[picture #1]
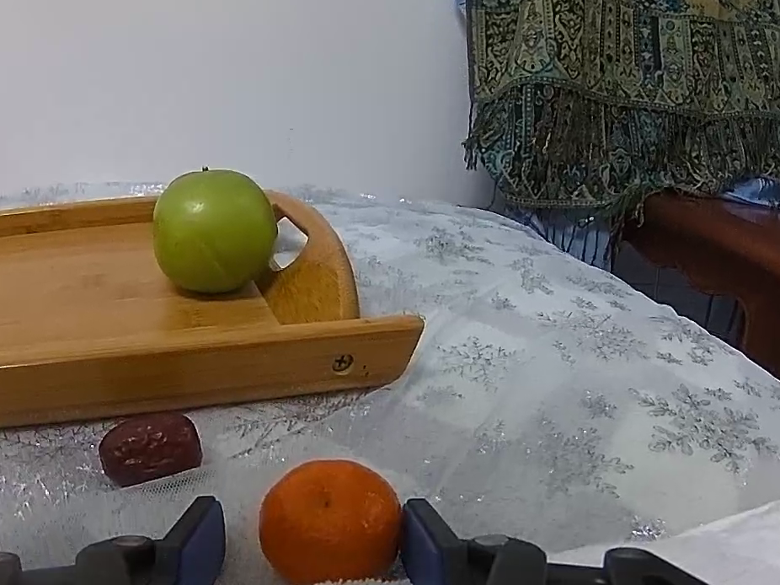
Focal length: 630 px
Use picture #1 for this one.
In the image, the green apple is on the left.
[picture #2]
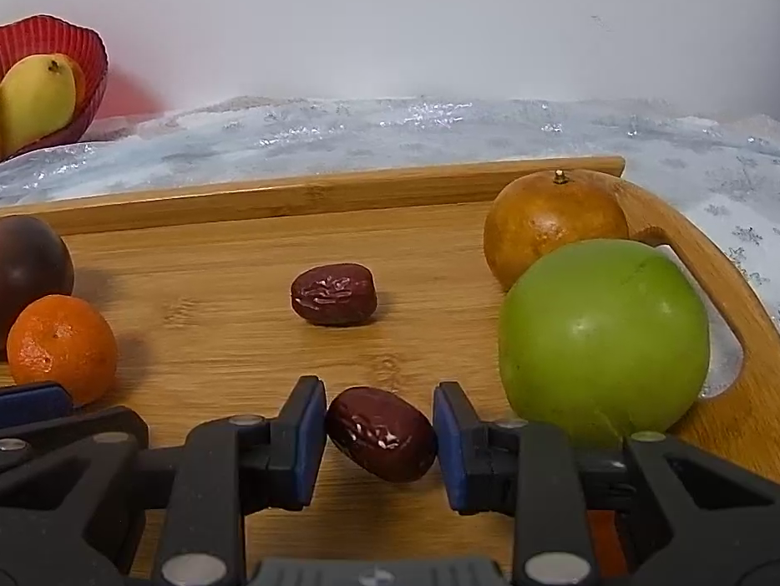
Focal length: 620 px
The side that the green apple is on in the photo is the right.
